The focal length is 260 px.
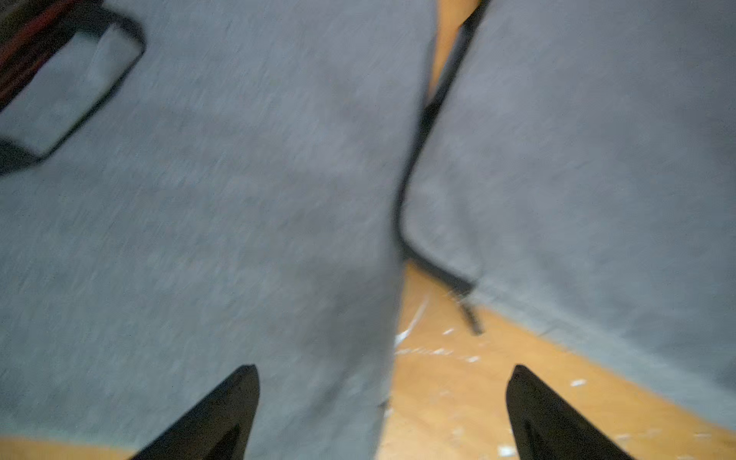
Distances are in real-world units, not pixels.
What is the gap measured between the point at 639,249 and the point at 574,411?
0.443 feet

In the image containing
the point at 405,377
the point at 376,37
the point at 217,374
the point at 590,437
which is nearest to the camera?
the point at 590,437

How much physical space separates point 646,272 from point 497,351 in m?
0.097

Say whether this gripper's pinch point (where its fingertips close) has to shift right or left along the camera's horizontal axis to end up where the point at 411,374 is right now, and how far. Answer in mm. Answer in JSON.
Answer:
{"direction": "right", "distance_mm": 28}

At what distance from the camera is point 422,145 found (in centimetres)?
18.2

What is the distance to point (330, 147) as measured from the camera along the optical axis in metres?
0.178

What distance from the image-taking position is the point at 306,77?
0.189 meters

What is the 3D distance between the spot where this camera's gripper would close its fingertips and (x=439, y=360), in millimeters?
104

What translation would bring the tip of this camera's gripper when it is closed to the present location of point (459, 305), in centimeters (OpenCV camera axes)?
(6.3, 0.0, 9.0)

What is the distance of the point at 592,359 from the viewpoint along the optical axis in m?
0.160

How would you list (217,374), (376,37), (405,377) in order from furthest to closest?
(376,37) > (405,377) > (217,374)

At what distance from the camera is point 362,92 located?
190mm

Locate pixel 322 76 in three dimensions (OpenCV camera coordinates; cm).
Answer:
(-3.7, -10.6, 19.1)

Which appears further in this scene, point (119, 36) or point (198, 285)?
point (119, 36)

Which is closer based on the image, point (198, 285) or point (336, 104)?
point (198, 285)

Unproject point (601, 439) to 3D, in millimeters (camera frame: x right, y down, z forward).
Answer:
(55, 47, 62)

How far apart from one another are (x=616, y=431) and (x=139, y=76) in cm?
40.2

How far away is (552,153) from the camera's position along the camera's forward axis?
16.4 cm

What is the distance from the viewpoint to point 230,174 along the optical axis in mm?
164

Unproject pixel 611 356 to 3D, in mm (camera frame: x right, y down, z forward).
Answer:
(143, 71, 153)

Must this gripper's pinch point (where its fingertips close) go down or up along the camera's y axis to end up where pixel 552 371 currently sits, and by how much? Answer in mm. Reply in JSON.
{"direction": "down", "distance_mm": 42}

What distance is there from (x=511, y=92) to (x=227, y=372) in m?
0.243

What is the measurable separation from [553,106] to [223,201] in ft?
0.735

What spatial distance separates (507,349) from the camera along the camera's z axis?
7.15 inches

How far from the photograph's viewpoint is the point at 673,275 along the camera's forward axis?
0.487ft

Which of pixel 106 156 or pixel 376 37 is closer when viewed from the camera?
pixel 106 156

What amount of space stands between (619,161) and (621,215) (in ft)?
0.114
